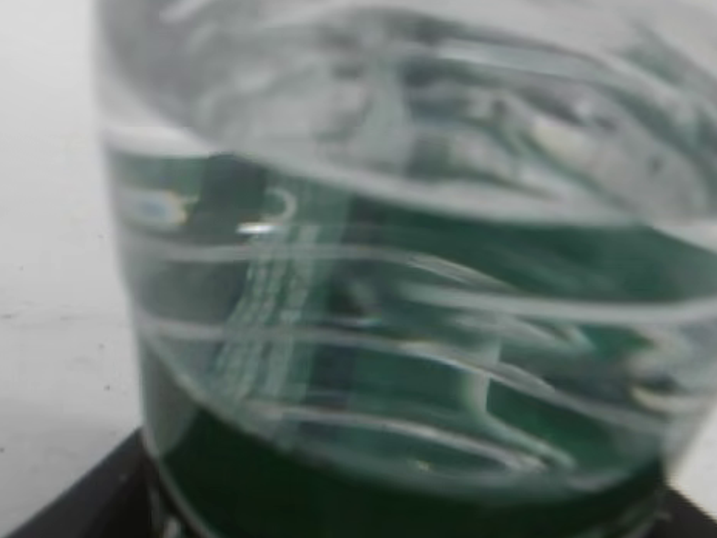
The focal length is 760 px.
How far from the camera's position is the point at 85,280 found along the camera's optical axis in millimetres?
206

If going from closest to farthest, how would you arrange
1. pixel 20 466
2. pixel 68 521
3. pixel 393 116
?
pixel 68 521 < pixel 20 466 < pixel 393 116

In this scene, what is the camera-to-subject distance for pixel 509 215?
0.855 ft

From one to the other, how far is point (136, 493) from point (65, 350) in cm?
9.7

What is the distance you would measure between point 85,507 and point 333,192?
0.176 metres

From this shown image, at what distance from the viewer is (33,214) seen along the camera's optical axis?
230 mm

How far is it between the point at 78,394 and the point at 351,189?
119 millimetres

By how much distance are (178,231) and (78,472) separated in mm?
95

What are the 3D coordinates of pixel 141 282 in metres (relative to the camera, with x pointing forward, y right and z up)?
(0.217, -0.062, -0.004)

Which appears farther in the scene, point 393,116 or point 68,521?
point 393,116

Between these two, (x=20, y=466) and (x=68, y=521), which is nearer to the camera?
(x=68, y=521)

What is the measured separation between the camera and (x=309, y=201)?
0.819ft

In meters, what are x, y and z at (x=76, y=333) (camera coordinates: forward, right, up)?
(0.189, -0.070, -0.016)

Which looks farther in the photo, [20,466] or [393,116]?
[393,116]

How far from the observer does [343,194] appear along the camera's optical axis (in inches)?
10.12

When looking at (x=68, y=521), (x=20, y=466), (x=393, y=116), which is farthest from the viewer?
(x=393, y=116)

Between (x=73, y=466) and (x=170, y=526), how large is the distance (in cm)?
6.1

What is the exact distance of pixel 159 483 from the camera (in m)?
0.102

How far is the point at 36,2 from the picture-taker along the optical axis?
14.86 inches

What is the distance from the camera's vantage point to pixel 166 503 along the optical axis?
4.10 inches

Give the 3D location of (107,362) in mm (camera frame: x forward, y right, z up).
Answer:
(181, -60, -22)

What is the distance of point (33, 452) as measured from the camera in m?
0.159

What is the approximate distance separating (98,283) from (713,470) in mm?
157
